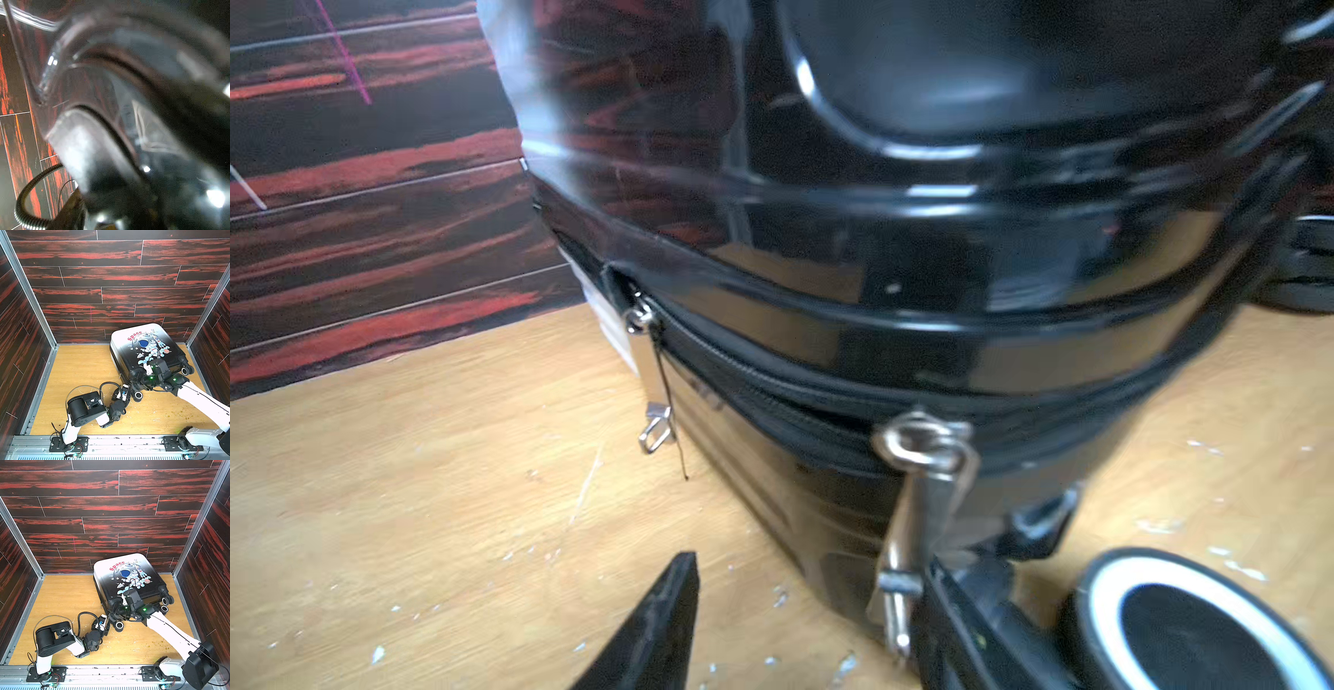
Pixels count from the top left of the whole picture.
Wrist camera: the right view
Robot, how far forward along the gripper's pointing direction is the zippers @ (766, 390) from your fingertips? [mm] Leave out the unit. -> 14
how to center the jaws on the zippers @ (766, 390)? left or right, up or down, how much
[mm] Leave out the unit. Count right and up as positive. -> (-5, 39)
